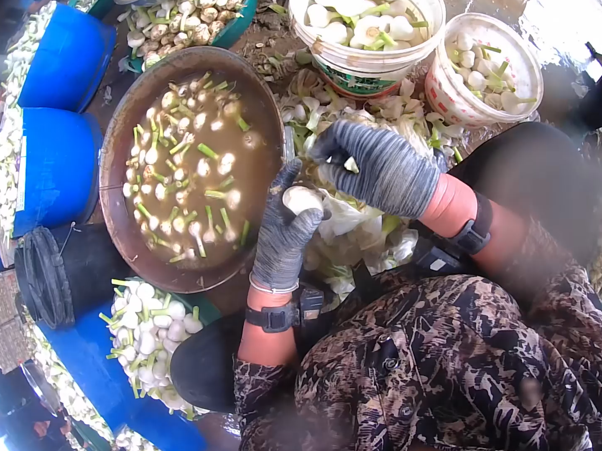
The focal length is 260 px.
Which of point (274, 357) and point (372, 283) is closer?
point (274, 357)

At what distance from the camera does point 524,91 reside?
36.4 cm

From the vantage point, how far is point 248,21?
0.60 meters

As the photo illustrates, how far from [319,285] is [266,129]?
425 millimetres

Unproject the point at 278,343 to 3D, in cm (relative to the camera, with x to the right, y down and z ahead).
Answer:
(-3.2, 15.5, 31.3)

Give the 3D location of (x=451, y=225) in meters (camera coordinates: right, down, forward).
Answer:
(0.148, -0.001, 0.224)

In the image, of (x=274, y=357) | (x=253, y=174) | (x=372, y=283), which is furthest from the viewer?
(x=253, y=174)

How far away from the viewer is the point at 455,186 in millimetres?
227

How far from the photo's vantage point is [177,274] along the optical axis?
0.66 m

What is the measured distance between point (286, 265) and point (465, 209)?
0.20 meters

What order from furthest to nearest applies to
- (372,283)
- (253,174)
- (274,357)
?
(253,174), (372,283), (274,357)

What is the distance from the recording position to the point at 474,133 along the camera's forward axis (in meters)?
0.56

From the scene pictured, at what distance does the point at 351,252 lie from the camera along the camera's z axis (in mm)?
538

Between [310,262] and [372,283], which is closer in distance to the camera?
[372,283]

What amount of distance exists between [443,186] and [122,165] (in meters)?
0.87

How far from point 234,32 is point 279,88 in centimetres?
23.9

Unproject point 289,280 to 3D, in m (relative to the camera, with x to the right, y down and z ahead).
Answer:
(-0.014, 0.067, 0.307)

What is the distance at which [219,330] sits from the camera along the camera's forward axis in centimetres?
41.0

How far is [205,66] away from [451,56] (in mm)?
622

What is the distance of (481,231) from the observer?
21.4 cm

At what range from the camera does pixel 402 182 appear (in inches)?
8.74

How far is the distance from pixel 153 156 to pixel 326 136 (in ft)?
2.04

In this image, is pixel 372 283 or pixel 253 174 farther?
pixel 253 174
